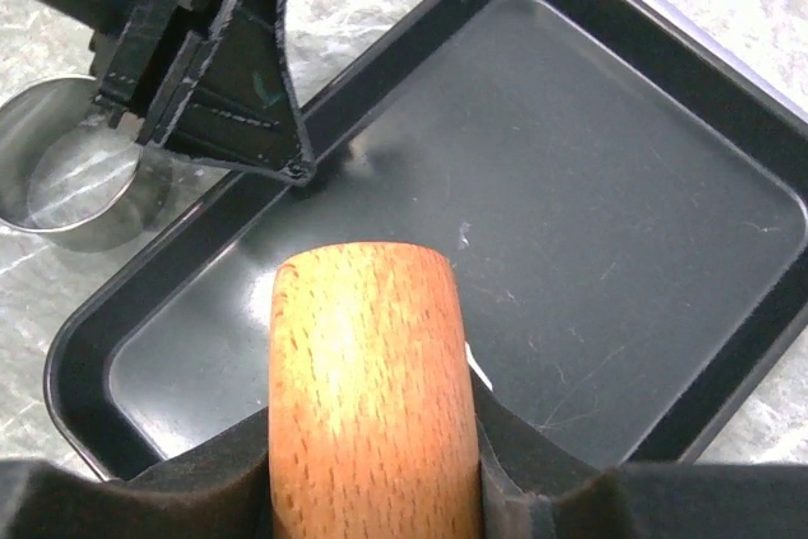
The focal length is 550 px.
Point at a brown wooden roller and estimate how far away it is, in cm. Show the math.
Position in the image: (367, 331)
Opposite edges: (268, 431), (476, 424)
Span in the image = sqrt((476 - 268)^2 + (431 - 424)^2) = 208 px
True span ≈ 3.1 cm
Depth = focal length * true span / span in the image = 550 * 3.1 / 208 = 8.2 cm
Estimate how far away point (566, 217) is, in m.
0.281
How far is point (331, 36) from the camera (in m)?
0.309
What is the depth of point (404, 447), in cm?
7.7
